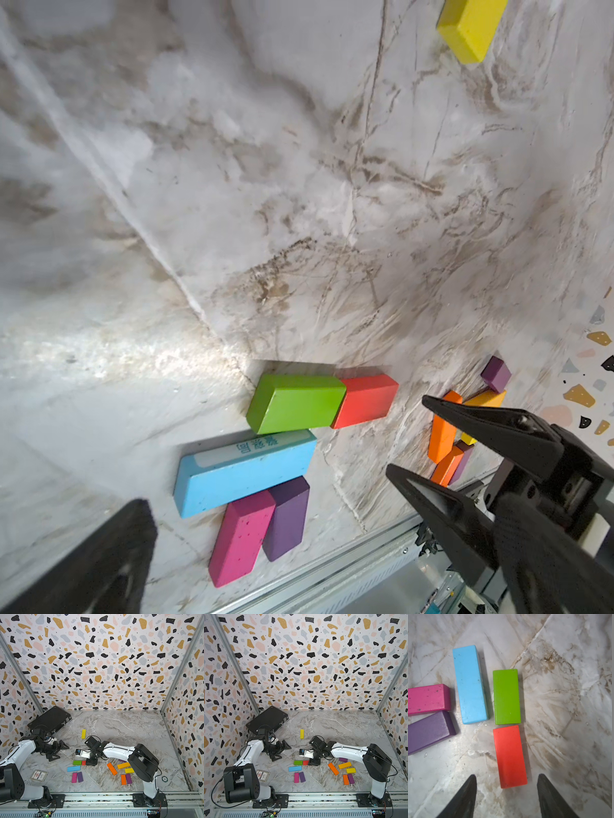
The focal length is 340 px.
Question: Measure the gap from the fingertips to the long light-blue rectangular wooden block located at x=243, y=472. Give it in cm.
Answer: Looks like 11.6 cm.

